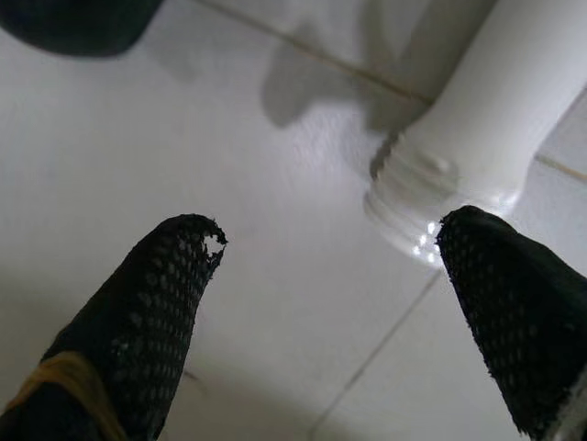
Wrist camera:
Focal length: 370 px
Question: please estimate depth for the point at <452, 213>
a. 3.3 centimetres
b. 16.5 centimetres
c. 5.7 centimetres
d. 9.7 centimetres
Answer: d

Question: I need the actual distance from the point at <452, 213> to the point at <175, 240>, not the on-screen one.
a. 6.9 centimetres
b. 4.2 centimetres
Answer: a

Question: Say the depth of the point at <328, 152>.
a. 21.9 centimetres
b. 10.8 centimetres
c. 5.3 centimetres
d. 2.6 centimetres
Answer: a

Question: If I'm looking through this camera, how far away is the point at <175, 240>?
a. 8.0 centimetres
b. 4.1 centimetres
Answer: a

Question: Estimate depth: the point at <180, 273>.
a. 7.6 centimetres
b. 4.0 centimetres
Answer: a

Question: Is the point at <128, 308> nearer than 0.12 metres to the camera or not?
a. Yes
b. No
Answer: a

